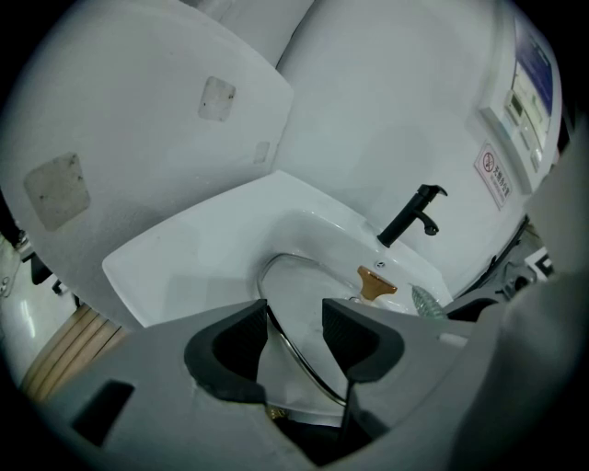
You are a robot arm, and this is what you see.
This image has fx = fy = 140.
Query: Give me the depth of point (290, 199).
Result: roughly 288 mm
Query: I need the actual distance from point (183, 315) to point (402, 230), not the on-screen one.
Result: roughly 421 mm
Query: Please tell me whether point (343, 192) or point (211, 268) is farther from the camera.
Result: point (343, 192)
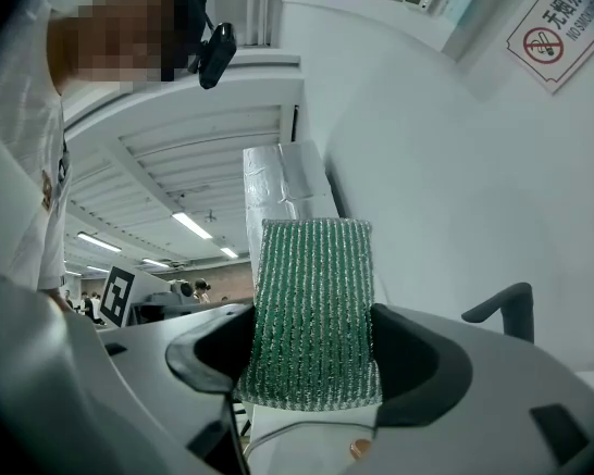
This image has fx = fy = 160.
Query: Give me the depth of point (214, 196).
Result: roughly 2512 mm
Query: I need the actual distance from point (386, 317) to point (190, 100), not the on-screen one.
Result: roughly 1598 mm
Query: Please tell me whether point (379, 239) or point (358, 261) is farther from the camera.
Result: point (379, 239)
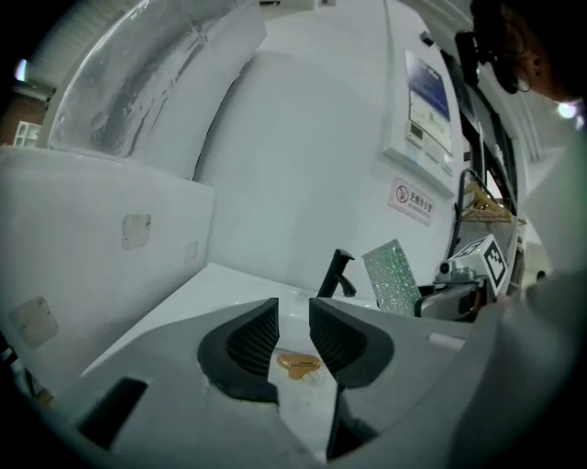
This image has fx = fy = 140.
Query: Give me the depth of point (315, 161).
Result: roughly 408 mm
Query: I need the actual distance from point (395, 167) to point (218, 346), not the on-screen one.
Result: roughly 631 mm
